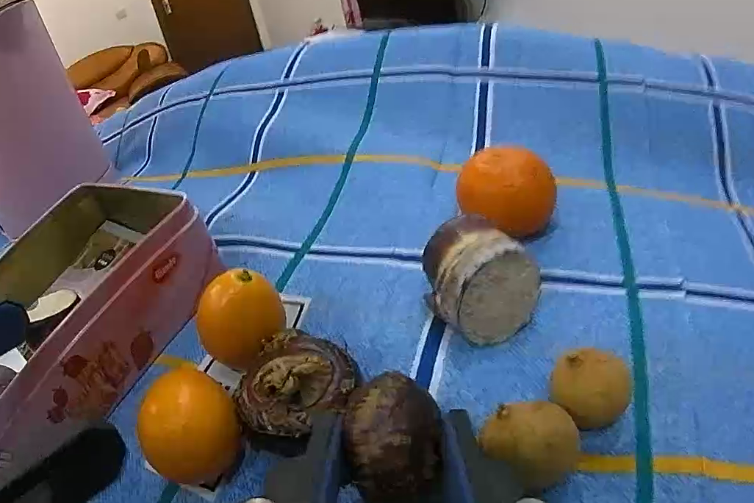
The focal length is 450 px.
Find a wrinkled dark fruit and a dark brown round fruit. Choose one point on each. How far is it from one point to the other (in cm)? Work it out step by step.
Wrinkled dark fruit: at (297, 386), depth ≈ 13.5 cm
Dark brown round fruit: at (395, 441), depth ≈ 10.7 cm
Difference across the image ≈ 3.1 cm
Depth difference = 13.5 − 10.7 = 2.8 cm
Total distance = √(difference across the image² + depth difference²) = √(3.1² + 2.8²) = 4.2 cm
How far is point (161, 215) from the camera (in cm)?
22.3
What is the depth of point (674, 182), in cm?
21.1
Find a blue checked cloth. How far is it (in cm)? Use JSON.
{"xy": [715, 331], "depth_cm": 14.3}
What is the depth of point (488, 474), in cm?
9.0
